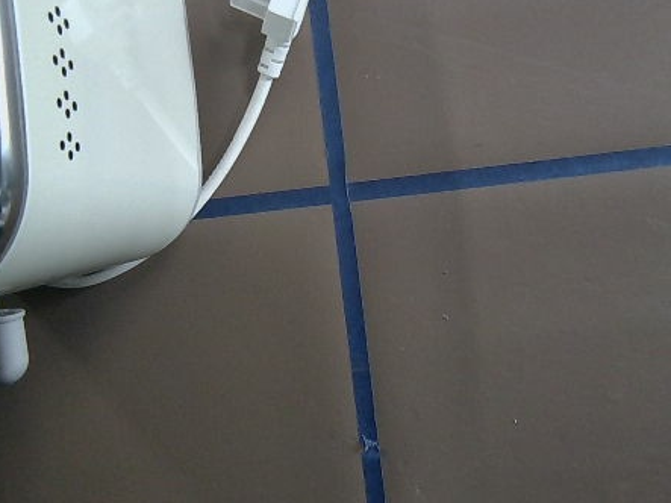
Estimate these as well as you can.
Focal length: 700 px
| nearer the camera, point <633, 58> or point <155, 356> | Point <633, 58> |
| Euclidean point <368, 43>–point <633, 58> | 0.131m |
| distance between point <155, 356> and point <506, 421> | 0.191m |
| point <196, 428> distance from point <377, 224> | 0.150m |
| distance from camera to point <368, 43> | 0.356m |
| lens-to-point <196, 428> distance | 0.391m |
| estimated depth of point <638, 253> | 0.346m |
